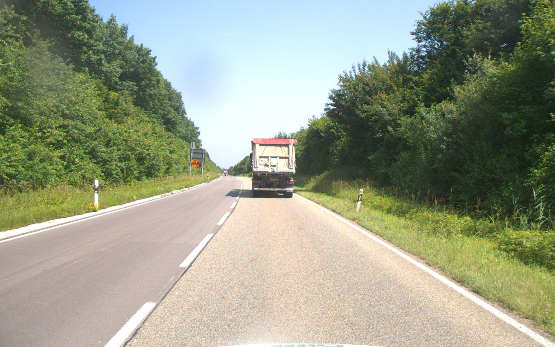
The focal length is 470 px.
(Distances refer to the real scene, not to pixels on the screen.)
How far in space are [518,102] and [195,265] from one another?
14.4 m

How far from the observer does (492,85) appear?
51.6ft

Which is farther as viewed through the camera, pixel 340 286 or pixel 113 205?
pixel 113 205

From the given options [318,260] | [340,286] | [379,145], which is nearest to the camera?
[340,286]

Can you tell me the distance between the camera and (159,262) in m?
7.86

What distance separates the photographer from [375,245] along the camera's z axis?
9.95m

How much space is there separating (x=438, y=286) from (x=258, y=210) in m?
12.5

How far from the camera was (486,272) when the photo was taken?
22.9 feet

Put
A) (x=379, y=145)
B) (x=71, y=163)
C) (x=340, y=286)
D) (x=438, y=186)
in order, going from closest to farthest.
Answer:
(x=340, y=286) → (x=438, y=186) → (x=71, y=163) → (x=379, y=145)

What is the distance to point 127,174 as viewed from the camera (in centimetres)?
3613

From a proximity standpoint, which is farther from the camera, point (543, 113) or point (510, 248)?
point (543, 113)

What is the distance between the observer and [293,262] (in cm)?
799

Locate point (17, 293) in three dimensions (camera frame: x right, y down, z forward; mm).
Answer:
(-3269, 1443, 5762)

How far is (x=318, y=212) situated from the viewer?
17893 mm

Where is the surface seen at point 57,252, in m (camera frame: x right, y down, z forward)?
(-4.04, 1.40, 8.40)

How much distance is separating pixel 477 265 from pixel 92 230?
8734 mm

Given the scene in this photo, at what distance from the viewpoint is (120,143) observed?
36218mm

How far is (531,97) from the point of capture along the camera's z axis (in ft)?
50.3

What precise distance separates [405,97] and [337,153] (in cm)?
1406

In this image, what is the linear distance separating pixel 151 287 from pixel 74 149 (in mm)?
22206

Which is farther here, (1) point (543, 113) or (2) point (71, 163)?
(2) point (71, 163)

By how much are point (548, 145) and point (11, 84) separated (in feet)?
67.0

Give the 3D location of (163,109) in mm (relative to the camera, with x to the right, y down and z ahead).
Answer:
(-17578, -8698, 69390)
